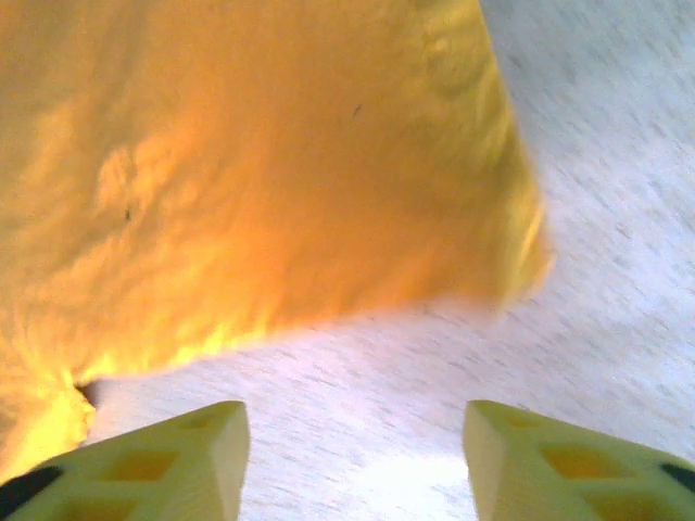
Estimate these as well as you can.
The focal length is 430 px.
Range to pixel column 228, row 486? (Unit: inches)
3.2 inches from the camera.
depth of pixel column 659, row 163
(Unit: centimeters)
Around 17.6 centimeters.
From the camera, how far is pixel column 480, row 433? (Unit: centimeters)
8.5 centimeters from the camera.
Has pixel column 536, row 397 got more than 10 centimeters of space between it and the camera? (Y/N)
Y
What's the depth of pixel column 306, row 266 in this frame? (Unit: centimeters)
It's about 26.5 centimeters away.
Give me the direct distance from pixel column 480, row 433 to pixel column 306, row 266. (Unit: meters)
Around 0.191 meters.
